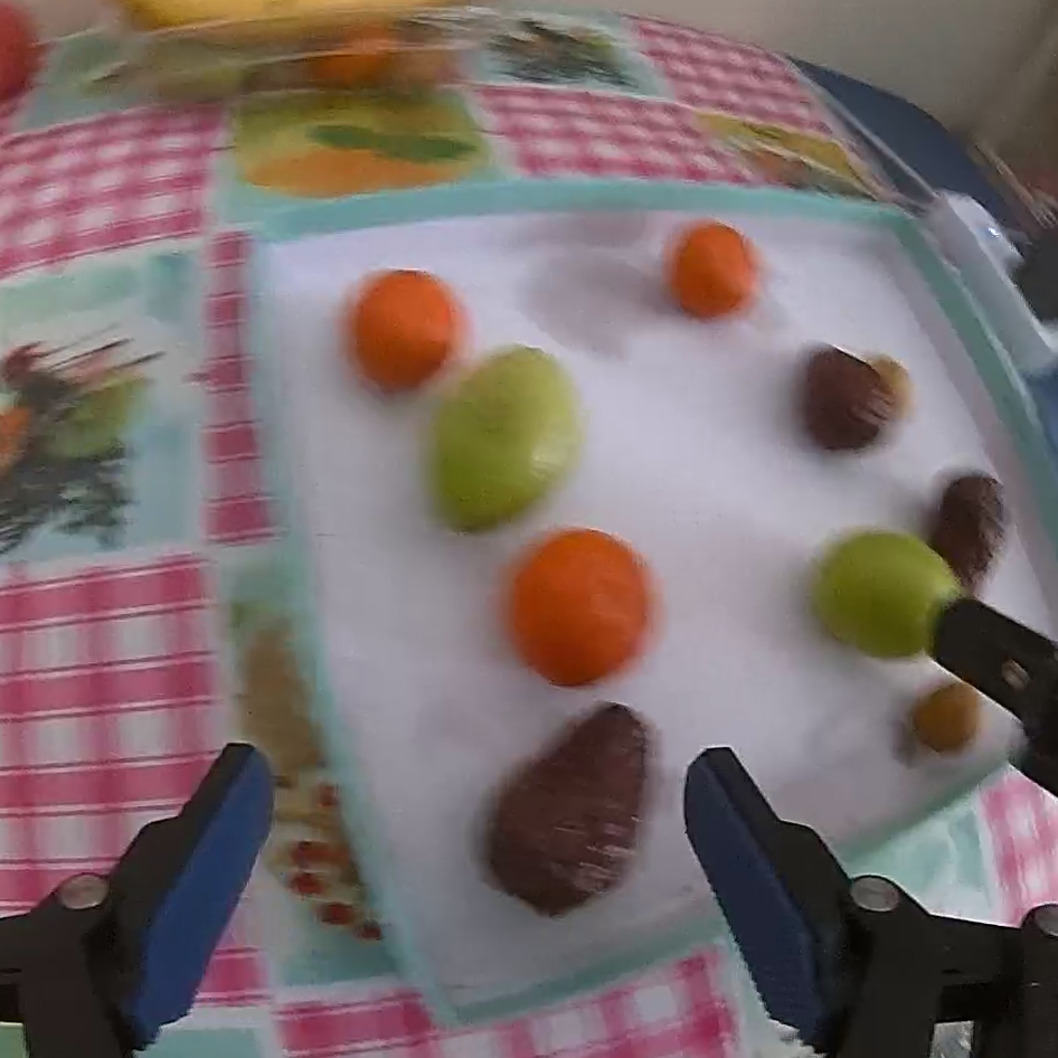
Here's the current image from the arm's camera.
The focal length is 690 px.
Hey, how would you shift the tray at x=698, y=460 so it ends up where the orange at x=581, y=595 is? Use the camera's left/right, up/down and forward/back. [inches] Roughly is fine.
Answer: 2 inches to the left, 2 inches down and 2 inches back
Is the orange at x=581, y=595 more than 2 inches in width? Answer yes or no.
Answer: no
